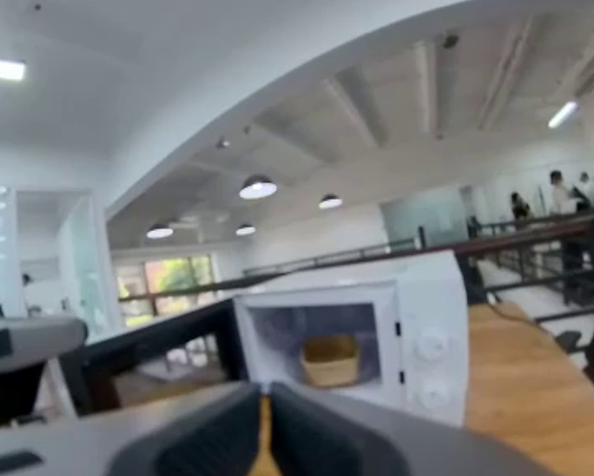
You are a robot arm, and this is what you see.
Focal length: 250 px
Using depth, how far is pixel <377, 320> from pixel <392, 55>? Reply in plain English. Answer: A string stretched from pixel <377, 320> to pixel <392, 55> would measure 3.87 meters.
Is pixel <167, 139> farther from the camera than pixel <405, 83>, or is it the other way around? Reply in plain English. Answer: In terms of distance to the camera, between pixel <167, 139> and pixel <405, 83> the larger belongs to pixel <405, 83>.
What distance separates pixel <61, 79> from the camera? Reply in plain English. Answer: The estimated depth of pixel <61, 79> from the camera is 1.90 meters.
Estimate the distance between the camera and pixel <392, 55>. Reply in plain English. Answer: Along the camera's viewing axis, pixel <392, 55> is 2.95 meters out.
Distance of pixel <377, 320> from the lens? Reply in plain English. Answer: From the viewpoint of this photo, pixel <377, 320> is 0.36 meters away.
How far is pixel <270, 259> to pixel <438, 295>? Reply in plain English. Answer: In the real scene, pixel <270, 259> and pixel <438, 295> are separated by 5.47 meters, point to point.
Tell me how far into the scene pixel <438, 295> sits, measured from the camera. Reply in plain English. Answer: Pixel <438, 295> has a depth from the camera of 0.28 meters.
